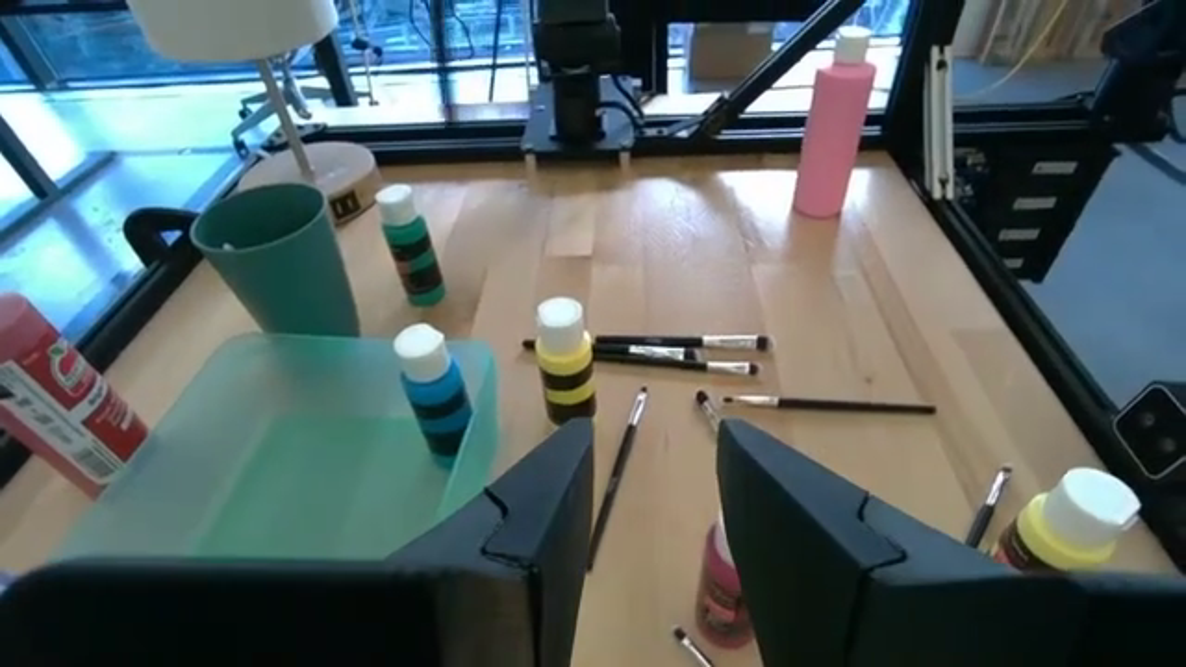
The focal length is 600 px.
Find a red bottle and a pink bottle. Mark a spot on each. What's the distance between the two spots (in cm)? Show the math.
Red bottle: at (67, 417), depth ≈ 33.8 cm
Pink bottle: at (842, 93), depth ≈ 49.8 cm
Gap in the image plane ≈ 56.5 cm
Depth gap = 49.8 - 33.8 = 16.0 cm
Distance = √(gap in the image plane² + depth gap²) = √(56.5² + 16.0²) = 58.7 cm
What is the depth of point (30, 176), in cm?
236.1
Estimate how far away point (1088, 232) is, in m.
1.984
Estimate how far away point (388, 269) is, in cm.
55.2
